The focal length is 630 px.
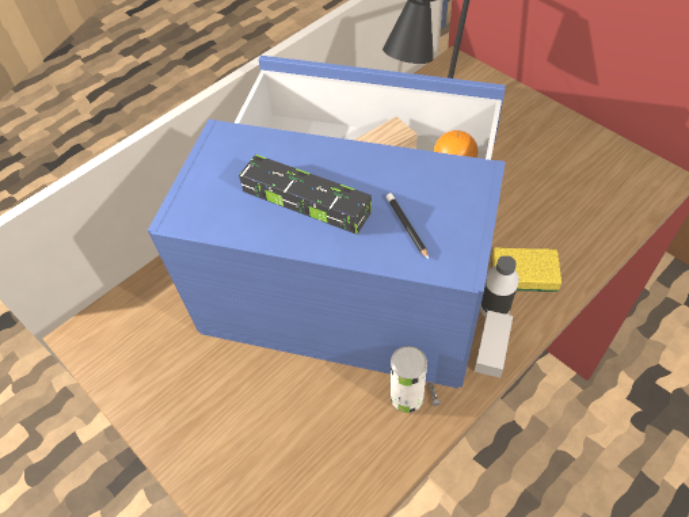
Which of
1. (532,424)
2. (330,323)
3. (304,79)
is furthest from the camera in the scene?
(532,424)

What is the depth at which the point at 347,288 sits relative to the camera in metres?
0.87

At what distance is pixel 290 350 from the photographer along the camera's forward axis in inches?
42.51

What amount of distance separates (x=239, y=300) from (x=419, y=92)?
1.524 ft

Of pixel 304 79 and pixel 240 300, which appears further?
pixel 304 79

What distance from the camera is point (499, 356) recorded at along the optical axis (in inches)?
40.36

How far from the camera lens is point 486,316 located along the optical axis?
1.07 metres

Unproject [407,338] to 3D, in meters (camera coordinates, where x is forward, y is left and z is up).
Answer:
(0.941, -0.094, -0.119)

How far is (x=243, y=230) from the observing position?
2.900 feet

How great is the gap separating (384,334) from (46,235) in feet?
1.98

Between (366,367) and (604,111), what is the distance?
76.4 centimetres

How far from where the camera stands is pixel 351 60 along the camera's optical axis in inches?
55.31

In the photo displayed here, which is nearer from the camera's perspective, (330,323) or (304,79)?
(330,323)

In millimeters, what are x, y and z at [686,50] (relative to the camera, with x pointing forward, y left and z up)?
(1134, -609, 368)

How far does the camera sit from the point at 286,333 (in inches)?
40.55

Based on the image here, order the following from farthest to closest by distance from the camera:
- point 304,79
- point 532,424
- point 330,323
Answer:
point 532,424, point 304,79, point 330,323

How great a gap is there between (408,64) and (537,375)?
107.0 cm

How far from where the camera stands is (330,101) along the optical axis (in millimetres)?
1154

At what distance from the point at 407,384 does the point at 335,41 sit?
76.3cm

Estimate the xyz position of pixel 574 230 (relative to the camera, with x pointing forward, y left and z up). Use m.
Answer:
(1.208, -0.438, 0.054)

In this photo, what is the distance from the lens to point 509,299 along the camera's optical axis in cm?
104.9

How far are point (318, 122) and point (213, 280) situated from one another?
0.41 m
